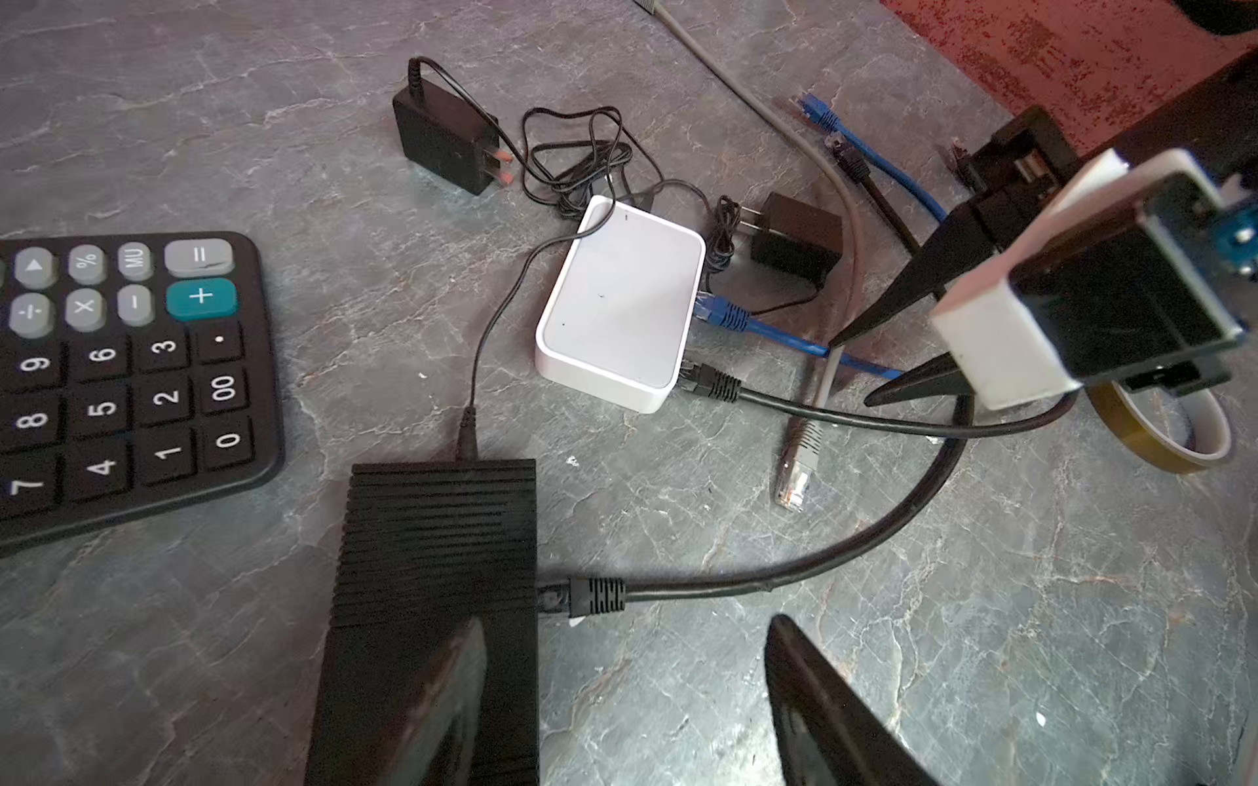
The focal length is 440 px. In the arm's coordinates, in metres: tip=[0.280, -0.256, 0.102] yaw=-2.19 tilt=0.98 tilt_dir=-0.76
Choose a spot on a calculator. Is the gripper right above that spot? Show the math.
Calculator: pixel (141, 427)
Spot straight below the gripper: (573, 647)
Error right in the picture ≈ -0.161 m
Error up in the picture ≈ 0.068 m
Picture right, in the arm's axes = (cos(yaw), sin(yaw)) = (cos(-2.19), sin(-2.19)) = (-0.580, -0.814)
Picture up, in the arm's axes = (-sin(yaw), cos(yaw)) = (0.814, -0.580)
Move = error right * picture right + error up * picture up = -0.161 * (-0.580, -0.814) + 0.068 * (0.814, -0.580) = (0.149, 0.092) m
New position = tip + move = (0.280, -0.256) + (0.149, 0.092) = (0.429, -0.164) m
Distance to move = sqrt(0.149^2 + 0.092^2) = 0.175 m
Lined up (within 0.02 m)? 0.175 >= 0.02, so no
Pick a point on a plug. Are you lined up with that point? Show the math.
Plug: pixel (447, 135)
Spot straight below the gripper: (573, 647)
Error right in the picture ≈ -0.080 m
Error up in the picture ≈ 0.224 m
Picture right, in the arm's axes = (cos(yaw), sin(yaw)) = (cos(-2.19), sin(-2.19)) = (-0.580, -0.814)
Picture up, in the arm's axes = (-sin(yaw), cos(yaw)) = (0.814, -0.580)
Move = error right * picture right + error up * picture up = -0.080 * (-0.580, -0.814) + 0.224 * (0.814, -0.580) = (0.229, -0.065) m
New position = tip + move = (0.280, -0.256) + (0.229, -0.065) = (0.509, -0.321) m
Distance to move = sqrt(0.229^2 + (-0.065)^2) = 0.238 m
Lined up (within 0.02 m)? 0.238 >= 0.02, so no
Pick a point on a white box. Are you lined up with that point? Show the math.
White box: pixel (613, 325)
Spot straight below the gripper: (573, 647)
Error right in the picture ≈ 0.012 m
Error up in the picture ≈ 0.129 m
Picture right, in the arm's axes = (cos(yaw), sin(yaw)) = (cos(-2.19), sin(-2.19)) = (-0.580, -0.814)
Picture up, in the arm's axes = (-sin(yaw), cos(yaw)) = (0.814, -0.580)
Move = error right * picture right + error up * picture up = 0.012 * (-0.580, -0.814) + 0.129 * (0.814, -0.580) = (0.098, -0.085) m
New position = tip + move = (0.280, -0.256) + (0.098, -0.085) = (0.378, -0.341) m
Distance to move = sqrt(0.098^2 + (-0.085)^2) = 0.130 m
Lined up (within 0.02 m)? 0.130 >= 0.02, so no
